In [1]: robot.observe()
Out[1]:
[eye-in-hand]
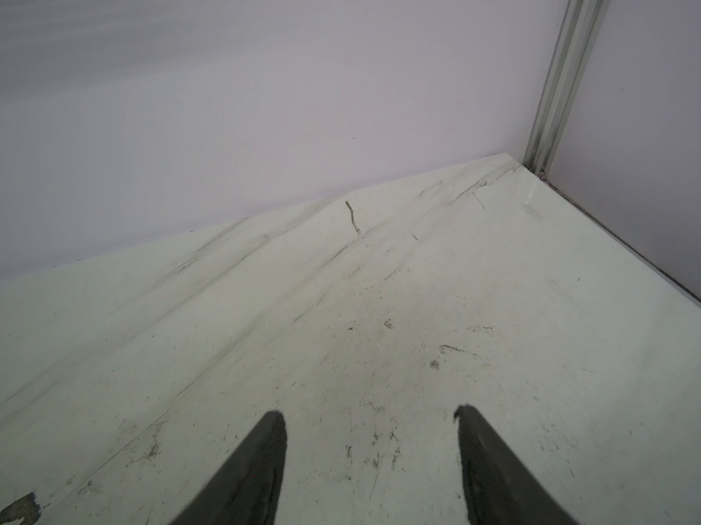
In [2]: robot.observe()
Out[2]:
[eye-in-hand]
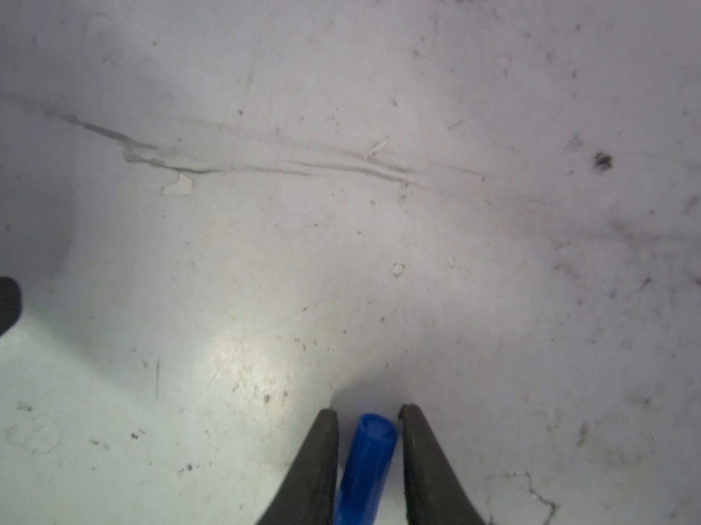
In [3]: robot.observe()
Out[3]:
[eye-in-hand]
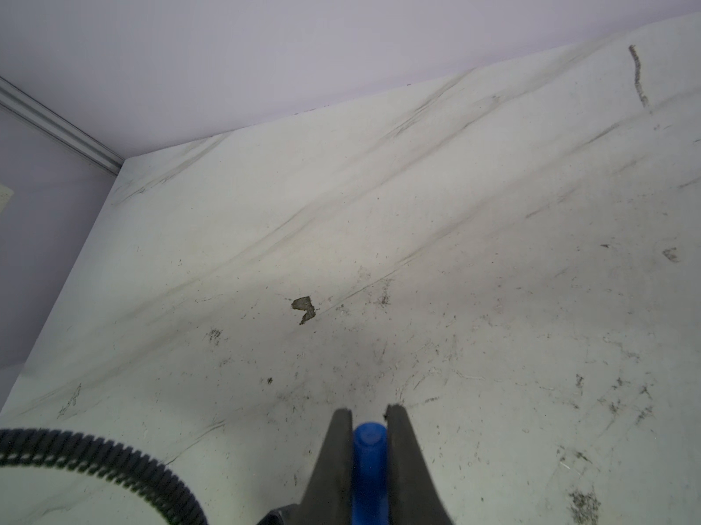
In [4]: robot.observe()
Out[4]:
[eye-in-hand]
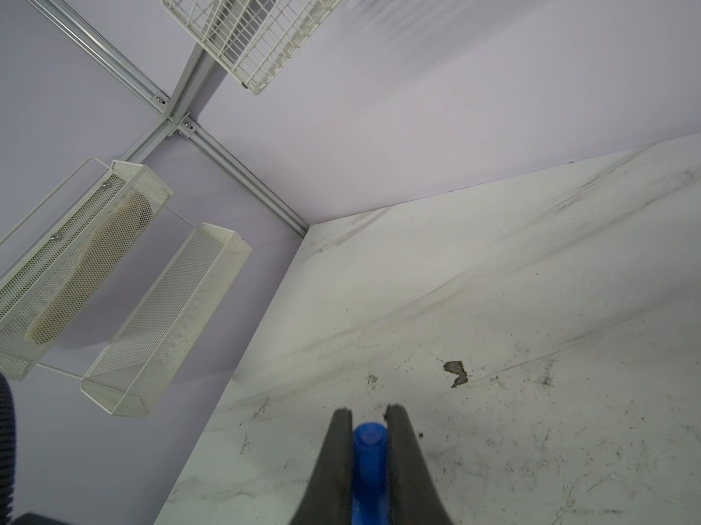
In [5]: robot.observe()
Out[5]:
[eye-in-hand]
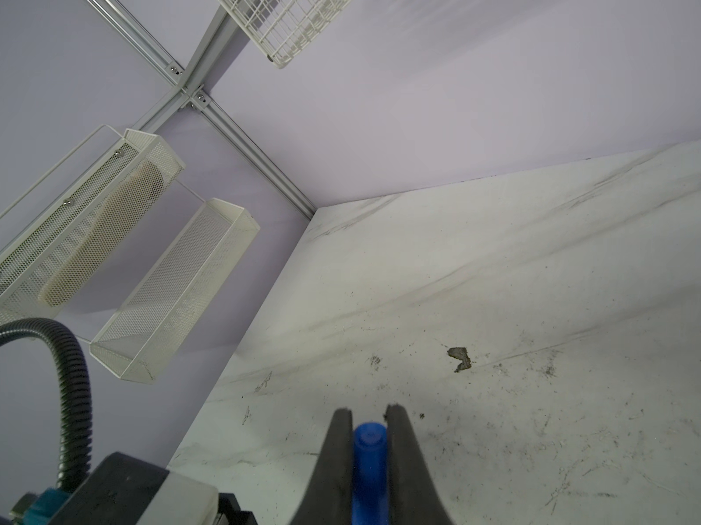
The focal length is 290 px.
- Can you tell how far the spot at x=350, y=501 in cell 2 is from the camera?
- ~0.09 m
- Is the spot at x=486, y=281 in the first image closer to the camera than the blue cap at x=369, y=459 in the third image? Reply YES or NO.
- NO
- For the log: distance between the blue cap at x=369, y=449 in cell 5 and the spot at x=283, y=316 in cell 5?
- ~0.58 m
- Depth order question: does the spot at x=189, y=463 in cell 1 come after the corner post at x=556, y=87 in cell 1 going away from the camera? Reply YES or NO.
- NO
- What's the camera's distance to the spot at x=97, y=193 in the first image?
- ~0.37 m
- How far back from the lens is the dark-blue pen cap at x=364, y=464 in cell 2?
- ~0.09 m
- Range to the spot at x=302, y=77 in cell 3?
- ~0.39 m
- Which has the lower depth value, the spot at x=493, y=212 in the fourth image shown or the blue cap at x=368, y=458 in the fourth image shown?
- The blue cap at x=368, y=458 in the fourth image shown
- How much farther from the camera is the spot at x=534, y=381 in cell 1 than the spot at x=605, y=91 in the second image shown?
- 0.15 m
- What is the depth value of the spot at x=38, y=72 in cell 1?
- ~0.29 m
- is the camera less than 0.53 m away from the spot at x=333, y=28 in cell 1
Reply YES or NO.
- YES
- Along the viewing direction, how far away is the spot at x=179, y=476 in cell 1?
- ~0.23 m
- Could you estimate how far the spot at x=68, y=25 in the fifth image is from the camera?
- ~0.54 m
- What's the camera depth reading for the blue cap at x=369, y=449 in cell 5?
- ~0.08 m
